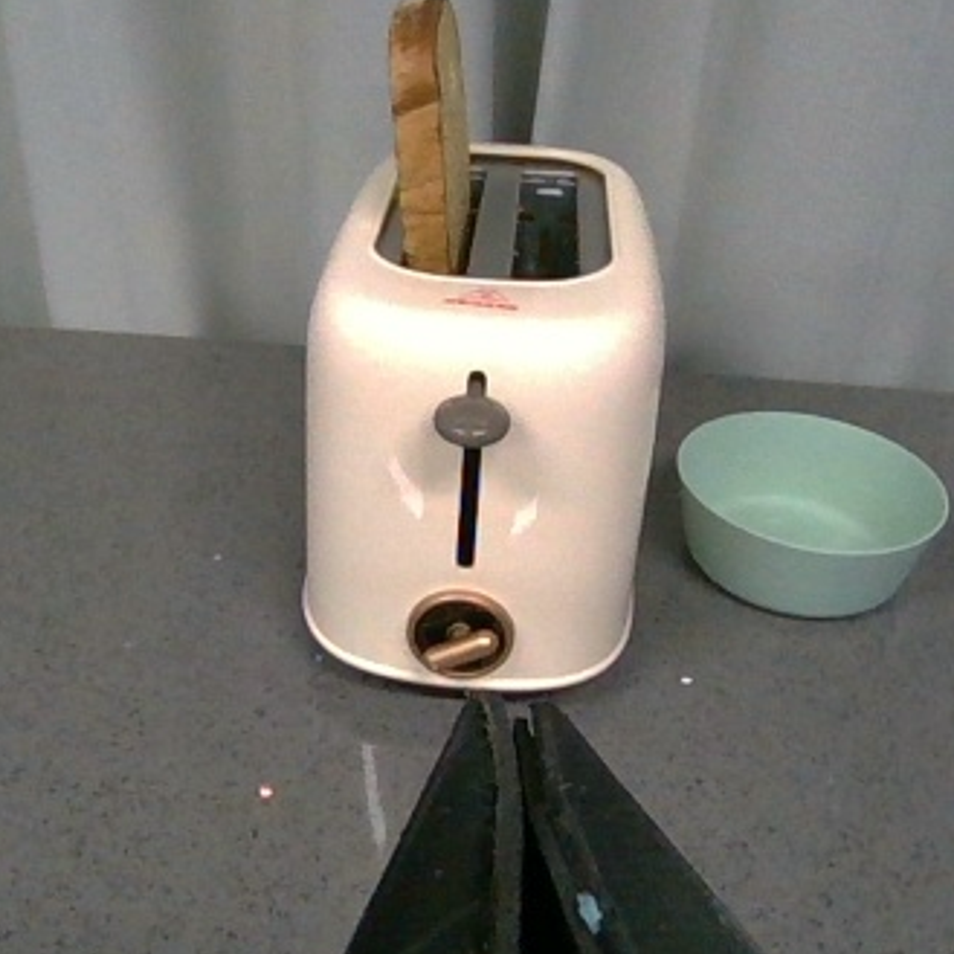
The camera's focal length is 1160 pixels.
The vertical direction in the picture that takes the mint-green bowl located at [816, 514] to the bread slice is up.
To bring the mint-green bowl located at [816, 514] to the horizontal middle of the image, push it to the left.
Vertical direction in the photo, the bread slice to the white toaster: down.
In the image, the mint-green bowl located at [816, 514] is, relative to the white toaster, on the right.
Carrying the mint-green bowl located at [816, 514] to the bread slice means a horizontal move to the left in the frame.
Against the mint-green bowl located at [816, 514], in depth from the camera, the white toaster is closer.
